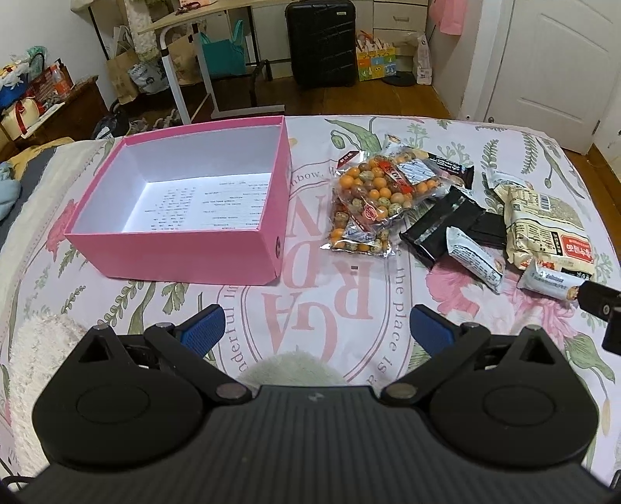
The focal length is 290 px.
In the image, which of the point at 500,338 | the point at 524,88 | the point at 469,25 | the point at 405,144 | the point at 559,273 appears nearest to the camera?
the point at 500,338

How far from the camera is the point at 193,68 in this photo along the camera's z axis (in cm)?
124.5

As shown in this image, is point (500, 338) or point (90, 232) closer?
point (500, 338)

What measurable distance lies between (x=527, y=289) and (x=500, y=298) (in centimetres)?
5.4

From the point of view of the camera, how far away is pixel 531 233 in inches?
11.93

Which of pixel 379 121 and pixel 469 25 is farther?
pixel 469 25

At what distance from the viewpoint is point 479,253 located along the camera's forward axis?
300 mm

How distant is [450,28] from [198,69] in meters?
1.30

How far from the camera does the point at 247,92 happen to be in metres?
1.41

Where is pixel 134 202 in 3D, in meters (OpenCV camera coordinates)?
(-0.318, -0.065, 0.442)

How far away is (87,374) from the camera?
0.05 m

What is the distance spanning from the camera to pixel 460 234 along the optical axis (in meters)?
0.31

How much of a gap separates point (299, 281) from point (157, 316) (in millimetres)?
192

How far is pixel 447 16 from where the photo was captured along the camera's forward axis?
951 millimetres

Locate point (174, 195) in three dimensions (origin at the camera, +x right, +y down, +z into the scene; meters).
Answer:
(-0.236, -0.074, 0.448)

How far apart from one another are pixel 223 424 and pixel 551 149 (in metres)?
0.75

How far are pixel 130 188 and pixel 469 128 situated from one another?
670mm

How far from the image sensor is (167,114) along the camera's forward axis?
4.646ft

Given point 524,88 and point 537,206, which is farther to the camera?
point 524,88

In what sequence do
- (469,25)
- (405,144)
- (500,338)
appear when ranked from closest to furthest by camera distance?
(500,338) → (405,144) → (469,25)

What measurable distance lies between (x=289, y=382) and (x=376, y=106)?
1438 millimetres

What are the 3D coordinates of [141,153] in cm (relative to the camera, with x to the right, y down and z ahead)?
(-29.2, -14.6, 41.5)

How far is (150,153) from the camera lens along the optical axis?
0.42 meters
